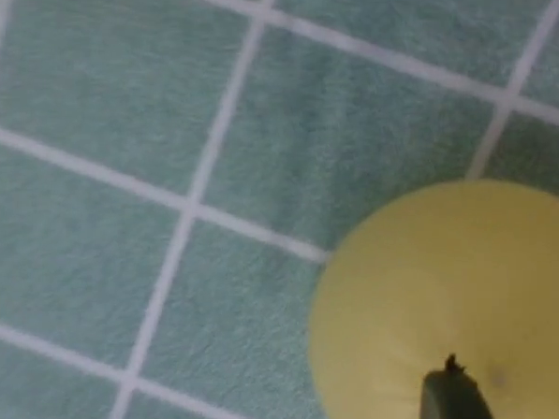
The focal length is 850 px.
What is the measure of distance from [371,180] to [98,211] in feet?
0.182

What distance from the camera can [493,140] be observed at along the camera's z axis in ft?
0.534

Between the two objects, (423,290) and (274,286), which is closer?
(423,290)

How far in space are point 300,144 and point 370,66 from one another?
20 millimetres

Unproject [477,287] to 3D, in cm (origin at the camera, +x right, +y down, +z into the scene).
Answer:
(3.0, 1.2, 13.3)

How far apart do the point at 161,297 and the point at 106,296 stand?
0.012 metres

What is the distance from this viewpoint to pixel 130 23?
0.540 ft

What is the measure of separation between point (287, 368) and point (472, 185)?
57 mm

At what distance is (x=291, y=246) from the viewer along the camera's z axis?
0.170 metres

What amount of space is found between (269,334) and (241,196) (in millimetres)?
29

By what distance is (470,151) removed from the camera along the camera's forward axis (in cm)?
16.4

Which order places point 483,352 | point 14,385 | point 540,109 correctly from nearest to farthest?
point 483,352 → point 540,109 → point 14,385

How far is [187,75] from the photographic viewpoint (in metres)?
0.166

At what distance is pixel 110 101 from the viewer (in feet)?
0.551

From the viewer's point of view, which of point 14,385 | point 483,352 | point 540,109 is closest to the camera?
point 483,352

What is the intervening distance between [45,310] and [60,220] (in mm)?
20

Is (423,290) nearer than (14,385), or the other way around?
(423,290)

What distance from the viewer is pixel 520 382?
0.435 feet

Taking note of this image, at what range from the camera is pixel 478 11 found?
159 millimetres

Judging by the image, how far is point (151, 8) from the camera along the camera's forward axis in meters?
0.164

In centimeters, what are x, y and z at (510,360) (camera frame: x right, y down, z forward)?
(3.5, 2.3, 13.2)

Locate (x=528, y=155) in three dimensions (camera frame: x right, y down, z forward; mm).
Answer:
(46, -10, 163)

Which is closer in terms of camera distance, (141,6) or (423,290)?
(423,290)
